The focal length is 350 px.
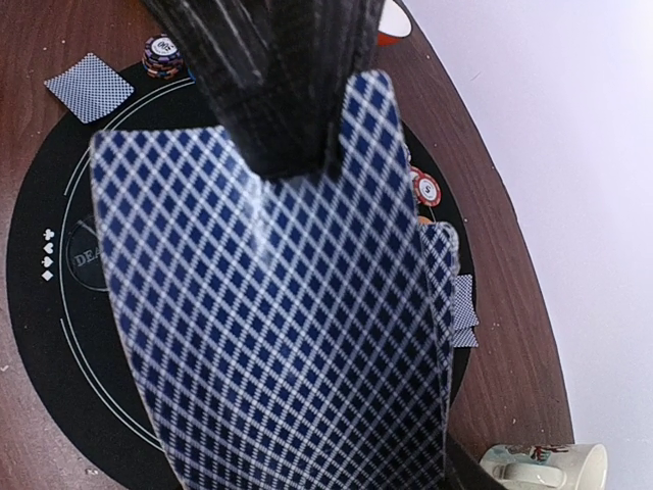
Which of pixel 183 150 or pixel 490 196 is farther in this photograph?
pixel 490 196

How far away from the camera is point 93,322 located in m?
0.211

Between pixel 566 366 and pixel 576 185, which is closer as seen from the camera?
pixel 576 185

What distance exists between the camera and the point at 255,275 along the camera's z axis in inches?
2.14

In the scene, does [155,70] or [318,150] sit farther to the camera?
[155,70]

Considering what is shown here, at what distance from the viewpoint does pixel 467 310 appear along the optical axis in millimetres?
378

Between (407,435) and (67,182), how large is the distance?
0.299 meters

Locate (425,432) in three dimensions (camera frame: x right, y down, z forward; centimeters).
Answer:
(2.0, 4.0, 6.4)

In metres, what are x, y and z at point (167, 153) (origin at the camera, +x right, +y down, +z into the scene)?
(-0.026, -0.014, 0.049)

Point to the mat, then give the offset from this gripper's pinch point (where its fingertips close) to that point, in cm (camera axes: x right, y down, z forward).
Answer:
(41, 347), offset (-21.5, 2.3, 9.3)

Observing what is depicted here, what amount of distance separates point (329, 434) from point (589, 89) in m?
0.541

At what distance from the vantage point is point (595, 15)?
0.316m

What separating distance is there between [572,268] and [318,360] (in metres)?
0.532

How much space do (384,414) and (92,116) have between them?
32.2 centimetres

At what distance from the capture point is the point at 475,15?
18.76 inches

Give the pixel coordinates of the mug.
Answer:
(551,464)

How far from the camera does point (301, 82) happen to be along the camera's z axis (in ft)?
0.147

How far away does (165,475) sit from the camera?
0.651ft

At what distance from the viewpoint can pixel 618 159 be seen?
352mm
